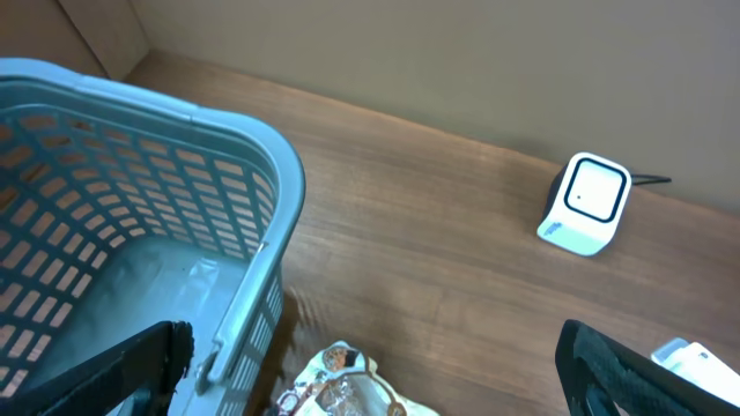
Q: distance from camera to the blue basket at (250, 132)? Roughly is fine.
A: 279 mm
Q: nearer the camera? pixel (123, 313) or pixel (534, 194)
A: pixel (123, 313)
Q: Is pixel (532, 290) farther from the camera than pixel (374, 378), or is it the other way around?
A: pixel (532, 290)
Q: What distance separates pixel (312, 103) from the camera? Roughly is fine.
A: 678 mm
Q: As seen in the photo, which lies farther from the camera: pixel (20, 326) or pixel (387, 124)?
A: pixel (387, 124)
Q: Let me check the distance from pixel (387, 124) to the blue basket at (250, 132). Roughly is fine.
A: 414 mm
